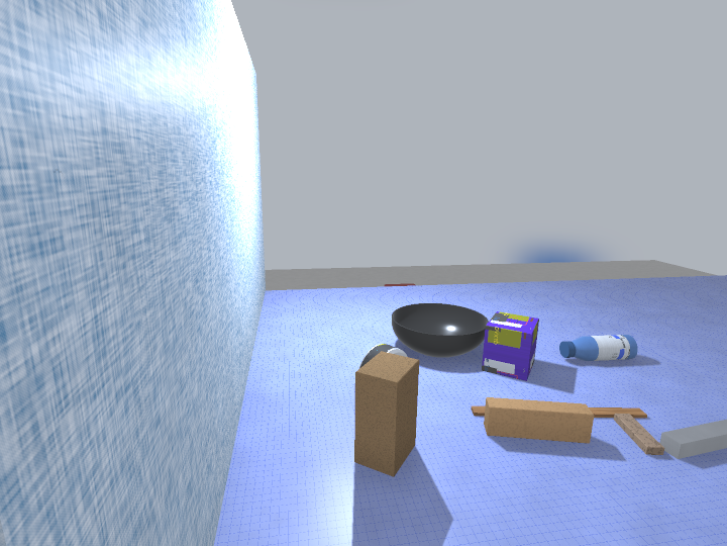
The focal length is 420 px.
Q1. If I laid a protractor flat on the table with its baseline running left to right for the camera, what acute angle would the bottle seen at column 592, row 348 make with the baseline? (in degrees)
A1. about 7 degrees

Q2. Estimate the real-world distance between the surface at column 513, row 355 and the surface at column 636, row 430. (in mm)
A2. about 197 millimeters

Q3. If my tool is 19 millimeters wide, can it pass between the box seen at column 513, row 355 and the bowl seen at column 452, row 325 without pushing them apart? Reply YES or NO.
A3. NO

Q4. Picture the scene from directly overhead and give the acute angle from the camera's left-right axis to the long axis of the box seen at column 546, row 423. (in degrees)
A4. about 7 degrees

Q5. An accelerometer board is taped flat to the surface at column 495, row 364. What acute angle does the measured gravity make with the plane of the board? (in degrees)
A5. about 0 degrees

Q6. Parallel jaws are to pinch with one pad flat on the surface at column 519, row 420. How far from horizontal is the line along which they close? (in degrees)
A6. about 0 degrees

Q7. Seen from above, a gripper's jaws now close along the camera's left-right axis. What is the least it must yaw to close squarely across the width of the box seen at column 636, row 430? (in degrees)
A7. about 2 degrees

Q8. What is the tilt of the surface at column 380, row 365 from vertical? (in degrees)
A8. about 90 degrees

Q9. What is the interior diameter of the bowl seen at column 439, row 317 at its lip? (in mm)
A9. about 181 millimeters

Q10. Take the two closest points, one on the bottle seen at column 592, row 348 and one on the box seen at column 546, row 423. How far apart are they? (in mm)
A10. about 218 millimeters

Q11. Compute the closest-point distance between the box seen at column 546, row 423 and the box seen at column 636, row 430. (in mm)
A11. about 58 millimeters

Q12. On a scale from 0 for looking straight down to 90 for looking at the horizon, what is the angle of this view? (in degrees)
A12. about 76 degrees

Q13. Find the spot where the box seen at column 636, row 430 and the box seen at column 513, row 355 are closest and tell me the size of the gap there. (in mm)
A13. about 136 millimeters

